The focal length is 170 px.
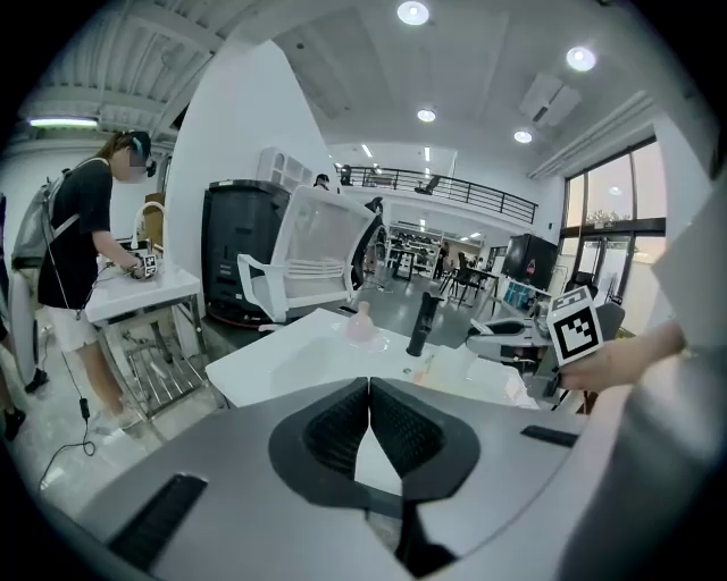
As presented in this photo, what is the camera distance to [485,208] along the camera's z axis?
4.481 m

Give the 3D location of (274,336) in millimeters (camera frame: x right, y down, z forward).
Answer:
(-241, 113, 409)

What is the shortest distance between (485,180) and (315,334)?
686.8 centimetres

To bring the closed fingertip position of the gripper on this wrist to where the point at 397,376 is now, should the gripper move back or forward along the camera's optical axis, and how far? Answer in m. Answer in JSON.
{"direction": "forward", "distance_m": 0.261}

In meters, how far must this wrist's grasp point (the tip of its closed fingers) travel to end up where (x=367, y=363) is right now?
0.309

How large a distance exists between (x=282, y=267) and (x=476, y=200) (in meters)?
6.269

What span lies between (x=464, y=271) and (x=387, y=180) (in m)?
4.675

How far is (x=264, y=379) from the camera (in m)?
0.276

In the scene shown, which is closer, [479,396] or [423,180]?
[479,396]

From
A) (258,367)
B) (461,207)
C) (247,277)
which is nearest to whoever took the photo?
(258,367)

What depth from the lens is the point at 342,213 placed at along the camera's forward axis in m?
0.698

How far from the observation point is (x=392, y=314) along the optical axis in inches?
80.97

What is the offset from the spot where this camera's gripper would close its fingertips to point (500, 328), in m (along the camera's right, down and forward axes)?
(0.235, 0.011, 0.153)

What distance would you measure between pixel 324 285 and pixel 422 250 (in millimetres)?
5025

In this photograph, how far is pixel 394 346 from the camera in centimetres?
47.6

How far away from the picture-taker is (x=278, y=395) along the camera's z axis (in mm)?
254

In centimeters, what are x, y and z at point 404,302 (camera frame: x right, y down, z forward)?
(58.4, 14.4, 259.6)

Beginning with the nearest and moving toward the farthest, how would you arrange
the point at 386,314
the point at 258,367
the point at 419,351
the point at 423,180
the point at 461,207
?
the point at 258,367
the point at 419,351
the point at 386,314
the point at 461,207
the point at 423,180

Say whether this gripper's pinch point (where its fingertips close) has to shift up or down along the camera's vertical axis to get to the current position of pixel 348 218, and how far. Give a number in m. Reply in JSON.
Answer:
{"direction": "up", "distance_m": 0.393}

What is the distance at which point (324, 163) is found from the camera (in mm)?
3093

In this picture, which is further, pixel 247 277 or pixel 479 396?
pixel 247 277

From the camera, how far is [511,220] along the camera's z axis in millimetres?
4338

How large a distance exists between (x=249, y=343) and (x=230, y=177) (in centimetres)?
207.8

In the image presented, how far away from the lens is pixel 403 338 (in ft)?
1.697

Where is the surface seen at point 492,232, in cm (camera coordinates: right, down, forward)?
(427.9, -209.3, 491.8)

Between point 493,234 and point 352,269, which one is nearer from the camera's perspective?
point 352,269

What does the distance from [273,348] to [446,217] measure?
6321 millimetres
